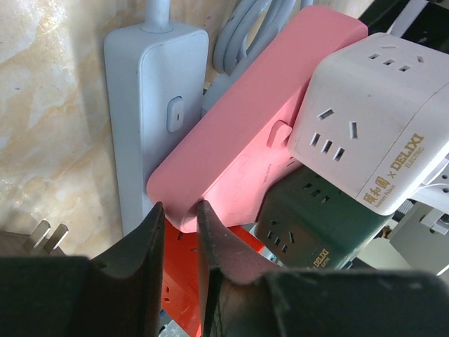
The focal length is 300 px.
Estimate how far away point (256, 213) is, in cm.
19.9
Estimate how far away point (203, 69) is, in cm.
15.1
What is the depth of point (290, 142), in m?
0.158
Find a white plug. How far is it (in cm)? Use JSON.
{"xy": [385, 115], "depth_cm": 11.7}
